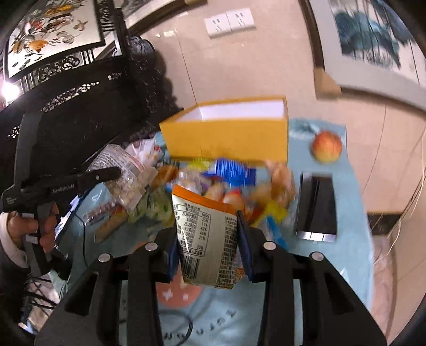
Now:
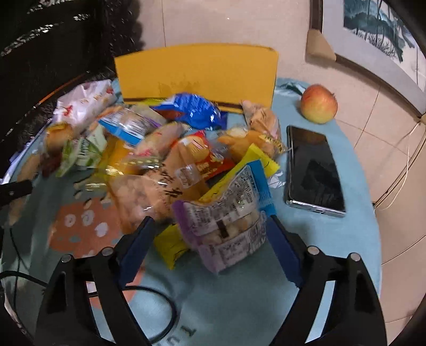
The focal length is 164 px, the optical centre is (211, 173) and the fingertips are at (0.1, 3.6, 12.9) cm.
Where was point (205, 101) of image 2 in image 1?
[238, 165]
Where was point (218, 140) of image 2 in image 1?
[249, 197]
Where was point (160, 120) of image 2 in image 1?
[208, 182]
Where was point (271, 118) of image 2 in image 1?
[286, 174]
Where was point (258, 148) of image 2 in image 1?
[276, 202]
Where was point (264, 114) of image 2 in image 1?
[280, 172]
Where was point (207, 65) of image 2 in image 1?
[236, 133]
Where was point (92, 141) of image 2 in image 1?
[156, 197]
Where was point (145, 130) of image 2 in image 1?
[199, 192]
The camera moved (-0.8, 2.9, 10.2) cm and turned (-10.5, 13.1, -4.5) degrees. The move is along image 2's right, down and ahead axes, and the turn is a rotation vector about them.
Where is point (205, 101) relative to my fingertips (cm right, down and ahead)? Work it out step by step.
Same point in image 1: (238, 165)
Lens distortion: too large to triangulate
Depth by eye ≈ 21.5 cm
Right of the camera ≈ -0.8 cm
Down from the camera ≈ -10.2 cm
From the fingertips = (right, down, depth) − fingertips = (-0.8, -10.2, 21.5) − (0.1, 3.6, 12.9) = (-0.9, -13.8, 8.6) cm
Between the fingers? no
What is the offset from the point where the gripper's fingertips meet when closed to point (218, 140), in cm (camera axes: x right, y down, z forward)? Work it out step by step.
Same point in image 1: (249, 197)
Lens distortion: small
Without the rotation = (249, 197) rotated by (10.5, -13.1, 4.5) degrees = (210, 168)
Shift in y = 168 − 140 = 28 px
Pixels from centre = 168 − 173 = -5 px
Depth = (focal length × move down − pixels from centre × move ahead) / shift = (164 × 2.9 − (-5) × 10.2) / 28 = (475.6 − (-51)) / 28 = 526.6 / 28 = 18.8 cm
Right of the camera ≈ 0.9 cm
Down from the camera ≈ -3.9 cm
From the fingertips = (right, down, depth) − fingertips = (0.9, -3.9, 18.8) − (0.1, 3.6, 12.9) = (0.8, -7.5, 5.9) cm
Between the fingers? no
